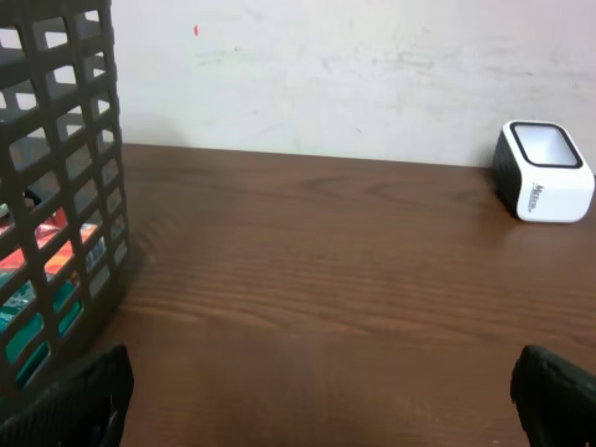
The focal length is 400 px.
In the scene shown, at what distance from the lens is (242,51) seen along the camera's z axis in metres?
0.55

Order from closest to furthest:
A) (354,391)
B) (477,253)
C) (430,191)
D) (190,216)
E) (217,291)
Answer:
(354,391) → (217,291) → (477,253) → (190,216) → (430,191)

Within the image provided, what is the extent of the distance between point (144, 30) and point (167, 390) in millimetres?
479

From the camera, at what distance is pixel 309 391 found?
0.900 feet

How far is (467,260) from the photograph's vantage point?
402 millimetres

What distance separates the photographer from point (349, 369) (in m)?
0.29

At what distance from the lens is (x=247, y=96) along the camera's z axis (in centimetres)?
58.2

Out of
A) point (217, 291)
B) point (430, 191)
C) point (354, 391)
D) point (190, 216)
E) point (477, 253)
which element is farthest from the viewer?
point (430, 191)

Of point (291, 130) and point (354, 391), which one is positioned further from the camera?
point (291, 130)

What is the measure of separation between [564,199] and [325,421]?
38.0 cm

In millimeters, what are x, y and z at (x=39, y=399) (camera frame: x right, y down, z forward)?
(-45, 31, 72)

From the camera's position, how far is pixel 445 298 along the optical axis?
35.4cm

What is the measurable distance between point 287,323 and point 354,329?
5.4 centimetres

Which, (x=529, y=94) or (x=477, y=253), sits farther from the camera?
(x=529, y=94)

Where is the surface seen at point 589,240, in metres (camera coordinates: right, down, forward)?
(0.329, 0.019, 0.435)

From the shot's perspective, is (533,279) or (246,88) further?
(246,88)

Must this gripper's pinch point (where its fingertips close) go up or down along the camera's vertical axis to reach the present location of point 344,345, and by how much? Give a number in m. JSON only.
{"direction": "down", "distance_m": 0.060}

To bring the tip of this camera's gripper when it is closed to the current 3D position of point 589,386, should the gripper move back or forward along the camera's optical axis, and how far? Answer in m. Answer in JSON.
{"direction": "back", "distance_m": 0.027}

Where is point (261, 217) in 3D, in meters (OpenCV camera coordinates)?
(-0.041, -0.006, 0.461)

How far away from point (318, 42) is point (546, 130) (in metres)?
0.32

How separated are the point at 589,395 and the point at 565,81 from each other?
59.7cm

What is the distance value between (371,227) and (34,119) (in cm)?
33.1

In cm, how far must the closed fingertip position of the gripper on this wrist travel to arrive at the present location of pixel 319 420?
18.7

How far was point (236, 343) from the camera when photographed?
12.17 inches

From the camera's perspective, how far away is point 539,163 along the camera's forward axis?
45.3 centimetres

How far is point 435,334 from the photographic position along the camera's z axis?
1.044ft

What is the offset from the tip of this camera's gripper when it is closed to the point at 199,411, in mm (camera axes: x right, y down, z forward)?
(-67, 87, 167)
